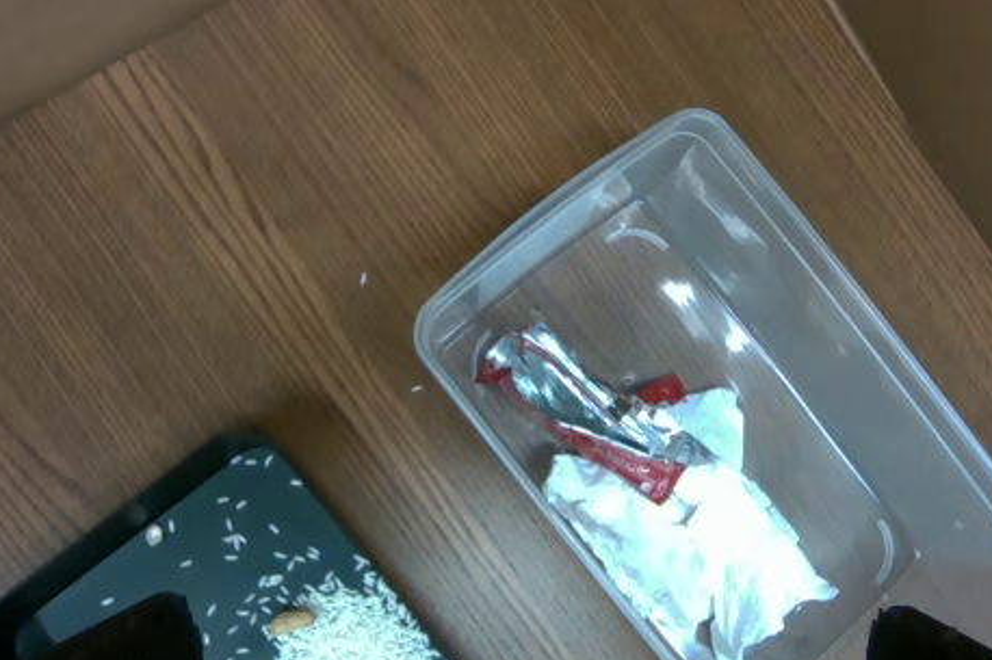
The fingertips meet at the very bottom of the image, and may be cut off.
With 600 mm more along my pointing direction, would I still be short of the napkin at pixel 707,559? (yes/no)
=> No.
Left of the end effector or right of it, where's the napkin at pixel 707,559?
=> Right.
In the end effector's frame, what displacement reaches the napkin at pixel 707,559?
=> Right 98 mm, down 196 mm, forward 249 mm.
